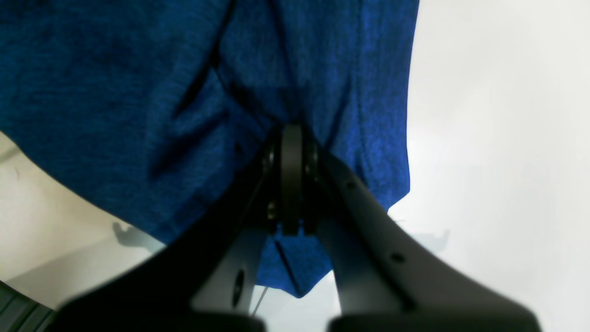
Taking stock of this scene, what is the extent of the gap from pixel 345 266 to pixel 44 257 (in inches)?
6.84

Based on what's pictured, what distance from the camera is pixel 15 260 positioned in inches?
5.67

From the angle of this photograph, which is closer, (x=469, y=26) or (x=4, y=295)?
(x=469, y=26)

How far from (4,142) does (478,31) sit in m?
0.203

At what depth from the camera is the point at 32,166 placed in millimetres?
115

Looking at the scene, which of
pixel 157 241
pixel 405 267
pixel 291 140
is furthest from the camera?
pixel 157 241

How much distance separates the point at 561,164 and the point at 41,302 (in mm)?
305

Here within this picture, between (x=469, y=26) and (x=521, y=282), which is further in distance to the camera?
(x=521, y=282)

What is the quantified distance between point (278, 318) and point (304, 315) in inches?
0.66

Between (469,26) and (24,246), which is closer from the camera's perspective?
(469,26)

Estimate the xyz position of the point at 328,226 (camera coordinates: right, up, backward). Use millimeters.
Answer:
(11, -20, -83)

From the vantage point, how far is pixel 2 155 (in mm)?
113

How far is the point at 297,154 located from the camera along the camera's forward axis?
0.303 ft

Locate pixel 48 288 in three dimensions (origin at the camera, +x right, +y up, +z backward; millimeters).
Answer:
(-151, -75, -152)

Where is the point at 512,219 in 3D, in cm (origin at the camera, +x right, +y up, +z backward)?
(11.2, -2.8, -12.9)

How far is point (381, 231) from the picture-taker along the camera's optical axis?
6.4 centimetres

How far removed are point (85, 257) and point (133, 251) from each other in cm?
2.9

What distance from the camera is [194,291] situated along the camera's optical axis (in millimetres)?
47

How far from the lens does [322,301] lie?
0.153 meters

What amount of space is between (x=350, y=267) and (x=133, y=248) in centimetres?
12.7

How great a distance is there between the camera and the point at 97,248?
140 millimetres

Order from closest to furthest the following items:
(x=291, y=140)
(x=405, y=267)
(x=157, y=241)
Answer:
(x=405, y=267) < (x=291, y=140) < (x=157, y=241)

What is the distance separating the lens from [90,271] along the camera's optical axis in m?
0.145
